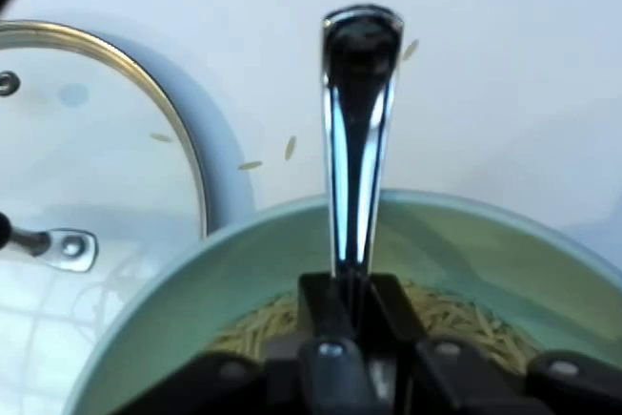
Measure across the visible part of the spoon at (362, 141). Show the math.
Actual size: about 5.9 cm
Edges: (362, 5), (362, 268)
Size in pixels = 268 - 5 = 263 px
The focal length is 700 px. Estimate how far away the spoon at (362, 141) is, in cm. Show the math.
Distance from the camera = focal length * actual size / size in pixels = 700 * 5.9 / 263 = 15.7 cm
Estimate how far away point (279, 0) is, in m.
0.253
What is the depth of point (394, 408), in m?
0.137
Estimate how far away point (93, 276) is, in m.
0.251
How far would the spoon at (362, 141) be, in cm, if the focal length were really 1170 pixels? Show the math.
Distance from the camera = focal length * actual size / size in pixels = 1170 * 5.9 / 263 = 26.2 cm
